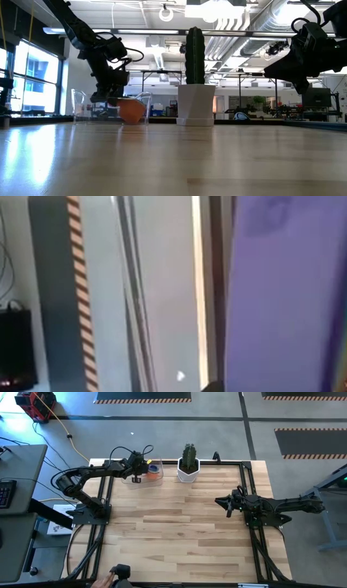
Do you think the spot at (42, 313) or the purple handle at (277, 350) is closer to the camera?
Answer: purple handle at (277, 350)
Say the depth of the spot at (273, 322). In centimetres, please. Round it.
Answer: 7
So how far away from us is the spot at (155, 218) in this picture, in centimetres? Round it.
Answer: 168
How much distance separates the camera from the spot at (51, 231), in centimetres? Round it.
Answer: 228
In this image, which is closer: the spot at (280, 378) or the spot at (0, 379)?
Answer: spot at (280, 378)
What's the depth of the spot at (247, 198) in this frame, in centimetres? Round it.
Answer: 7
how far apart the spot at (155, 218) and the purple handle at (277, 350)
In centimetres, please. Round it.
Answer: 164
